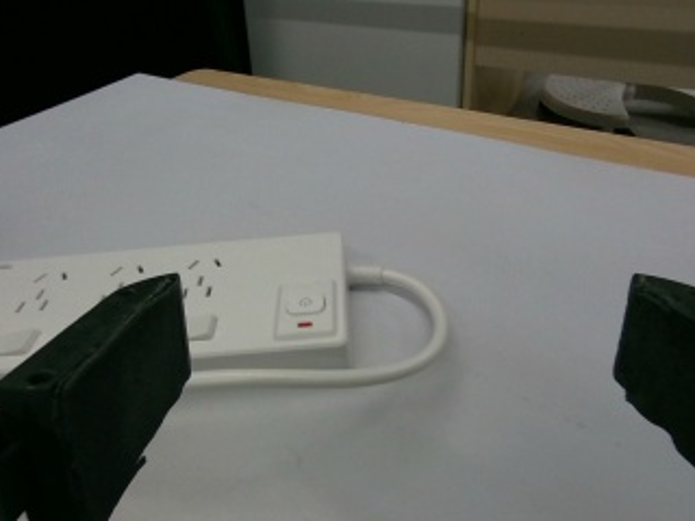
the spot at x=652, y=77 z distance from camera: 120.9 cm
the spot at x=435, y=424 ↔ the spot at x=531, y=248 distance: 13.6 cm
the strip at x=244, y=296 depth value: 23.9 cm
